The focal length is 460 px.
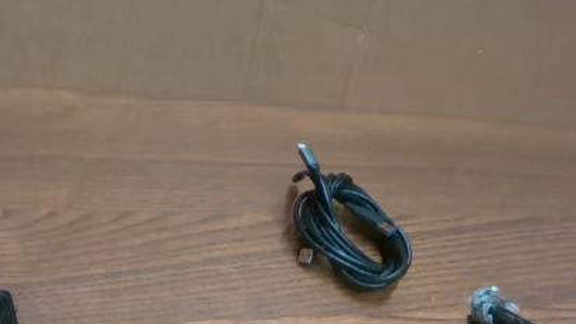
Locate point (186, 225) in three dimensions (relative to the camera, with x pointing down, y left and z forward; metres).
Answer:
(0.054, 0.086, 0.383)

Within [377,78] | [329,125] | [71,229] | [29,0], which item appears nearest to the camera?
[71,229]

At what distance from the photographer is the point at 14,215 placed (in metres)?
0.346

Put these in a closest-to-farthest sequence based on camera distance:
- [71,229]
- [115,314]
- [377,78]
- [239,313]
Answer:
[115,314]
[239,313]
[71,229]
[377,78]

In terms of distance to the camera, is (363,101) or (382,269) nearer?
(382,269)

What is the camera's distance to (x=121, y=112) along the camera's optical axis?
1.764ft

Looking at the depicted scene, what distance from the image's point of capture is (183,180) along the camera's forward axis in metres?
0.439

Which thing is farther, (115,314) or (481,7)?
(481,7)

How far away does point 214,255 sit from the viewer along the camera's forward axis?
1.180ft

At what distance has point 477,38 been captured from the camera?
69.0 centimetres

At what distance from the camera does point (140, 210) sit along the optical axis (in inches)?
15.23

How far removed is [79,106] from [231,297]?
332mm

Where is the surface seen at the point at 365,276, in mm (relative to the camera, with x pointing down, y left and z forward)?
(86, -58, 352)

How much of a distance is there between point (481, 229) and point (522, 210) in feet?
0.281

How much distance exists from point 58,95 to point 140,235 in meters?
0.282

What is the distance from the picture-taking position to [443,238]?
1.472 feet

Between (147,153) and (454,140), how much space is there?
42.5cm

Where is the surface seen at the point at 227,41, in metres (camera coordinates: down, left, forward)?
(-0.156, 0.080, 0.590)

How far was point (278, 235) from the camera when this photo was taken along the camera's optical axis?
39.9 cm

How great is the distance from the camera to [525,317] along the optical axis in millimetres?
377

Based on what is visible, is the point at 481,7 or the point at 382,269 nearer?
the point at 382,269

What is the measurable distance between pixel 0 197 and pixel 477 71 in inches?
25.80

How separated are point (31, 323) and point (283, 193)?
0.823 ft
